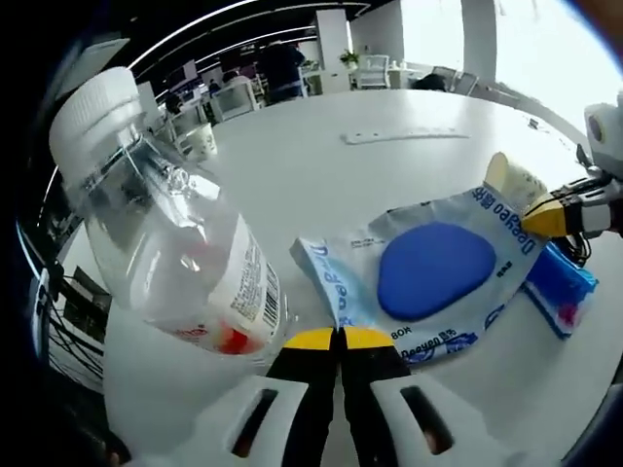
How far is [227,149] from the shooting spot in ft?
1.422

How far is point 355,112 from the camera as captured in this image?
481 millimetres

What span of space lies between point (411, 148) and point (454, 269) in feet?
0.836

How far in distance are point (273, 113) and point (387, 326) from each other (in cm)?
72.9

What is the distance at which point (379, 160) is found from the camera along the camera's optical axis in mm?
293

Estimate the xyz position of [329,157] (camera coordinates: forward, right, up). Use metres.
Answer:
(0.315, -0.003, 0.134)

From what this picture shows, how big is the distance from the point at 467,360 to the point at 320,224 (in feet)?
0.625

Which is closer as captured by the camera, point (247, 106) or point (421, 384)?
point (421, 384)

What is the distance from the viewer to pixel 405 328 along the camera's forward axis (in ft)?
0.419

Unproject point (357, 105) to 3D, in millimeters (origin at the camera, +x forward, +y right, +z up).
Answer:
(536, 81, 415)

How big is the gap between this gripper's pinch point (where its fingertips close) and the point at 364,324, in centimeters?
2.8

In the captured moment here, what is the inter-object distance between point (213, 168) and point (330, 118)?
310 millimetres

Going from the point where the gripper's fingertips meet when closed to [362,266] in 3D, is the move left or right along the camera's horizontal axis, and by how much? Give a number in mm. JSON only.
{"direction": "right", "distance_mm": 27}

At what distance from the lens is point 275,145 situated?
0.383 metres

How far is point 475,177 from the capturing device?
249 millimetres

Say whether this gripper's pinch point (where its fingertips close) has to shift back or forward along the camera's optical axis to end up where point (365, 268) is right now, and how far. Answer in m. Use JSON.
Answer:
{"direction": "forward", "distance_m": 0.036}

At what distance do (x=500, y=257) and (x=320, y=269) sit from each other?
15.8cm

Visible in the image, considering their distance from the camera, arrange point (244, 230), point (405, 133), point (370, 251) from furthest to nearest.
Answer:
1. point (405, 133)
2. point (370, 251)
3. point (244, 230)

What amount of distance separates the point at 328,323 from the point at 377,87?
334.0cm

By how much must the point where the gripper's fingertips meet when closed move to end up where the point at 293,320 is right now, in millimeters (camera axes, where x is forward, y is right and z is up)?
(29, -28, -14)

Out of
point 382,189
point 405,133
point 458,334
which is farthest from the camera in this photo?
point 405,133

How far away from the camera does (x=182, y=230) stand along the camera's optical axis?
0.142 feet

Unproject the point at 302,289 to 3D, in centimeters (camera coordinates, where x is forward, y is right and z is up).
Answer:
(17.2, -2.5, -4.2)

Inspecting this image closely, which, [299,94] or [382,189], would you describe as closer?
[382,189]

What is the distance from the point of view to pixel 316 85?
2366 mm

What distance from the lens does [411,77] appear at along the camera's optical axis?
85.44 inches

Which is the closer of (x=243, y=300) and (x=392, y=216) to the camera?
(x=243, y=300)
